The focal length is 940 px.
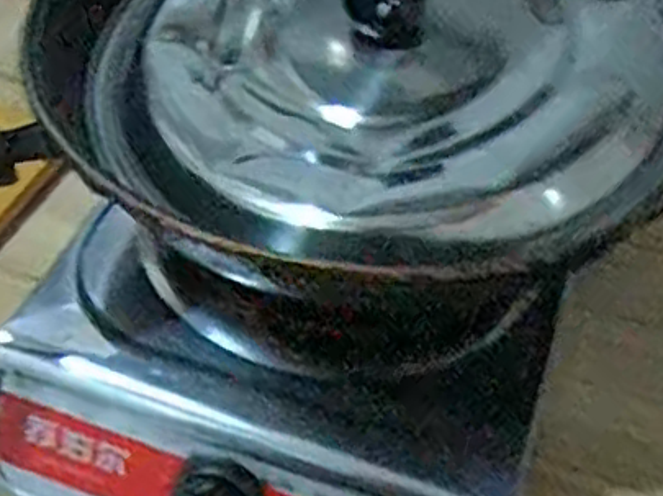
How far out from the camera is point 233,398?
495mm

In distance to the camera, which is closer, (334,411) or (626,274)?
(334,411)

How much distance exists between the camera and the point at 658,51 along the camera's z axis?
48.1cm

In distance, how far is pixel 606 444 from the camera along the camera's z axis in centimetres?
55.8

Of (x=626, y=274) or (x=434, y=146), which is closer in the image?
(x=434, y=146)

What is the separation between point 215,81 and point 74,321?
0.493ft

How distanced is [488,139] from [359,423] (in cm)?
16.1

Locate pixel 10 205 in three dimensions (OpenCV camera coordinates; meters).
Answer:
(-0.231, -0.031, 0.670)

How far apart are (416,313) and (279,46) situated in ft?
0.526

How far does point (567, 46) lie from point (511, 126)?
0.214 ft

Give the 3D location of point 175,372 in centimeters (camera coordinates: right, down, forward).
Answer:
(-8.3, 6.6, 50.2)

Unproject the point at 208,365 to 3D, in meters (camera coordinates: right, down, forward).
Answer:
(-0.065, 0.062, 0.501)

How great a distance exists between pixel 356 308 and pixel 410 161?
83mm

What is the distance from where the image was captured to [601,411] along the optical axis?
0.565 m

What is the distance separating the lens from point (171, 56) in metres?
0.495

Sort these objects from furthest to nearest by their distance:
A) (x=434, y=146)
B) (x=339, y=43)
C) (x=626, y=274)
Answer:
(x=626, y=274), (x=339, y=43), (x=434, y=146)

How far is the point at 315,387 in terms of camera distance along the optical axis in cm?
49.1

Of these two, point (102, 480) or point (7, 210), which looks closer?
point (102, 480)

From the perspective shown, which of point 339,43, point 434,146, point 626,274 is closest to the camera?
point 434,146

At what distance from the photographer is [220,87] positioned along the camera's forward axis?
1.597ft

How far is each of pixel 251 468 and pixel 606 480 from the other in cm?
21.5

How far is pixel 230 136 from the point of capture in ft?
1.535

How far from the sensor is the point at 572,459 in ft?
1.802
